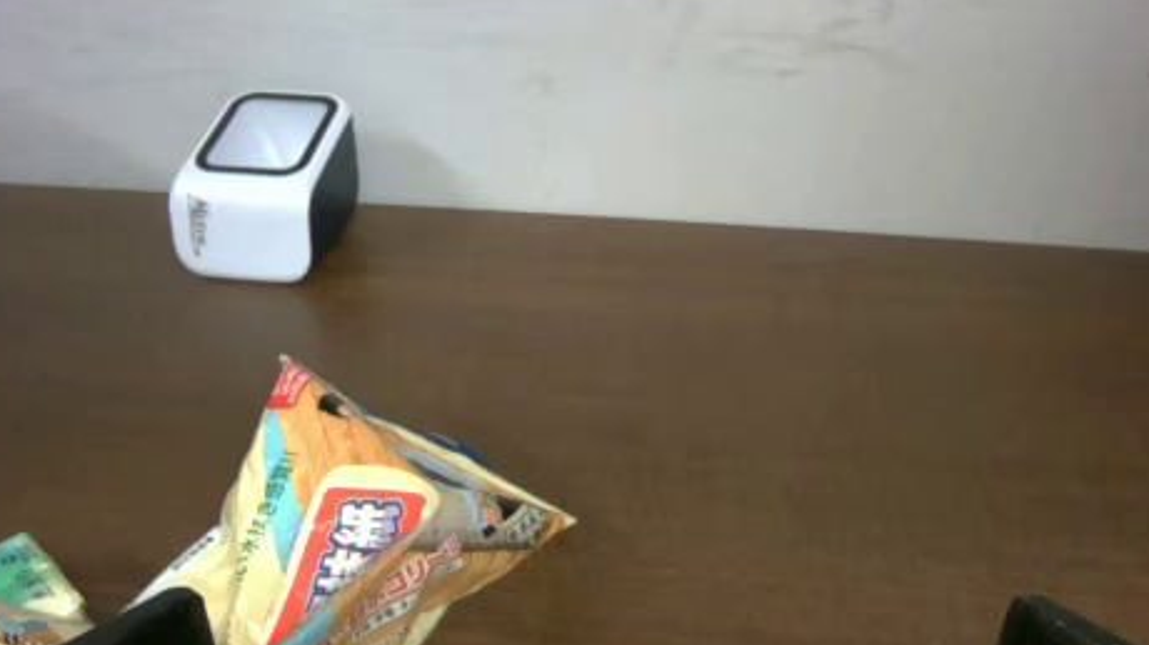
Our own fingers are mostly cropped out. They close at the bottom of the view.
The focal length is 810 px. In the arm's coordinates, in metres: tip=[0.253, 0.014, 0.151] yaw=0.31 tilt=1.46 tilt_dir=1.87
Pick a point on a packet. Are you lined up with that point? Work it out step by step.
Packet: at (11, 576)
Going straight down, the gripper lands: below the picture
Error right in the picture ≈ -0.194 m
Error up in the picture ≈ 0.126 m
Picture right, in the arm's axes = (cos(yaw), sin(yaw)) = (cos(0.31), sin(0.31)) = (0.952, 0.305)
Picture up, in the arm's axes = (-sin(yaw), cos(yaw)) = (-0.305, 0.952)
Move = error right × picture right + error up × picture up = -0.194 × (0.952, 0.305) + 0.126 × (-0.305, 0.952) = (-0.223, 0.061) m
Goal = tip + move = (0.253, 0.014) + (-0.223, 0.061) = (0.030, 0.075) m
Length of the move = √((-0.223)² + 0.061²) = 0.231 m
Lined up (within 0.02 m)? 0.231 ≥ 0.02, so no
